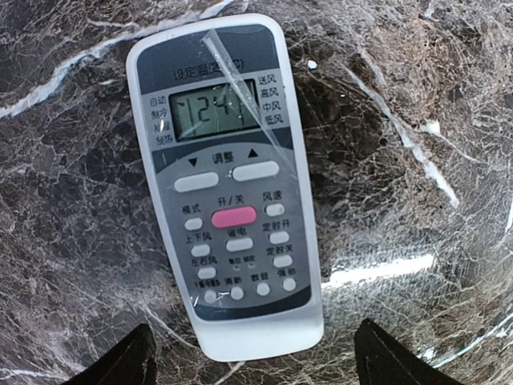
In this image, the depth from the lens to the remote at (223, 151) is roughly 85 mm.
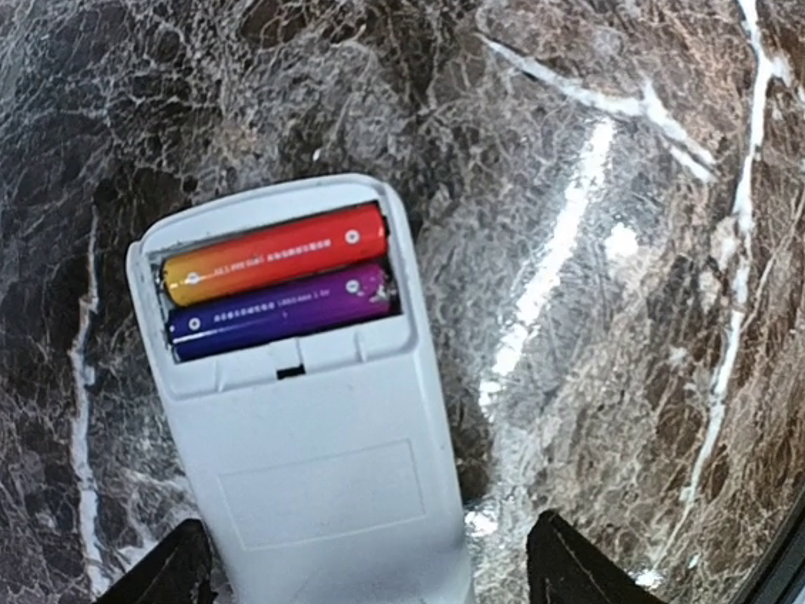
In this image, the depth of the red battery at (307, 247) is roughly 88 mm.
